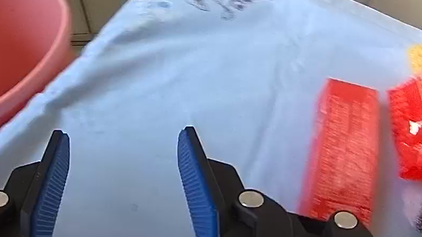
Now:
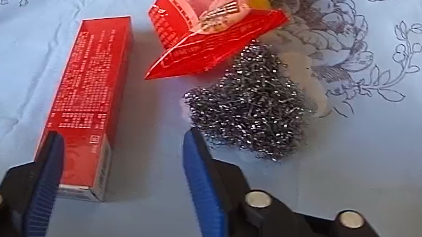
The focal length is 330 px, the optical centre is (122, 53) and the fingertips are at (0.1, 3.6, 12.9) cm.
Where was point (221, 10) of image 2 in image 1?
out of view
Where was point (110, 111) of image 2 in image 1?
[371, 207]
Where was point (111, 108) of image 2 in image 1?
[370, 202]
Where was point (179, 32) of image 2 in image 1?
[414, 122]
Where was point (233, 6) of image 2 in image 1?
out of view
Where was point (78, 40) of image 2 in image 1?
[331, 105]
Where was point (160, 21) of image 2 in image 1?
[400, 104]
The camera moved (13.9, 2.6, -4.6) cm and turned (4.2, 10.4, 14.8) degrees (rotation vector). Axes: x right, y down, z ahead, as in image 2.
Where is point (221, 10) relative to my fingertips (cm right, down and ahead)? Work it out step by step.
Match in image 1: out of view, so can't triangulate
Depth by eye ≈ 18.0 cm
Right of the camera ≈ 5.7 cm
Down from the camera ≈ -2.5 cm
From the fingertips = (right, down, depth) − fingertips = (5.7, -2.5, 18.0) − (0.1, 3.6, 12.9) = (5.6, -6.1, 5.1) cm
Would closing now pinch that exact spot? no
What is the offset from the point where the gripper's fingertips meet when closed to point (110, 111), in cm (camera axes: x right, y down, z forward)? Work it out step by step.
Match in image 1: (371, 207)
Lens distortion: too large to triangulate
Depth by eye ≈ 19.4 cm
Right of the camera = (x − centre x) × depth ÷ focal length = (110 − 122) × 19.4 ÷ 330 = -0.7 cm
Down from the camera = (y − centre y) × depth ÷ focal length = (111 − 53) × 19.4 ÷ 330 = 3.4 cm
From the fingertips = (right, down, depth) − fingertips = (-0.7, 3.4, 19.4) − (0.1, 3.6, 12.9) = (-0.8, -0.2, 6.5) cm
Would closing now pinch that exact spot? no
